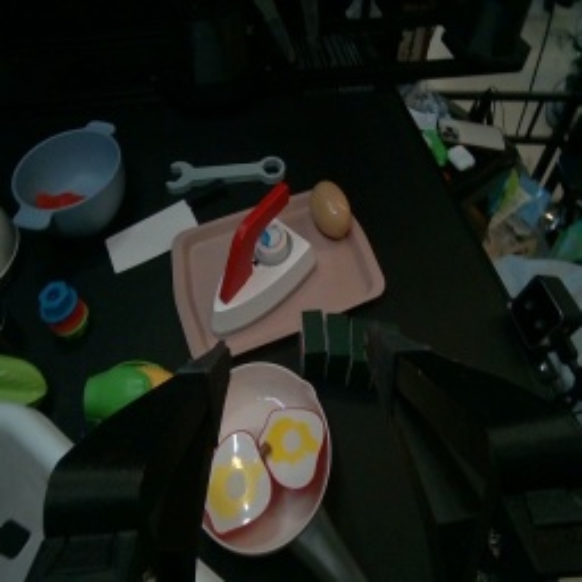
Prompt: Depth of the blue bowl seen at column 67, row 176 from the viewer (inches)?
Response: 17.7 inches

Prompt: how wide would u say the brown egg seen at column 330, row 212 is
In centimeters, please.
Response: 4.4 centimeters

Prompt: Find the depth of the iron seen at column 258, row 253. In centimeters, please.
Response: 37.4 centimeters

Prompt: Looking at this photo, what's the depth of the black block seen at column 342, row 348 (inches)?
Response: 12.3 inches

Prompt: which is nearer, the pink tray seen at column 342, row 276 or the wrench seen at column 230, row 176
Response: The pink tray

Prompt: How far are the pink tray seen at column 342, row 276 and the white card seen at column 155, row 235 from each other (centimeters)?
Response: 22.6 centimeters

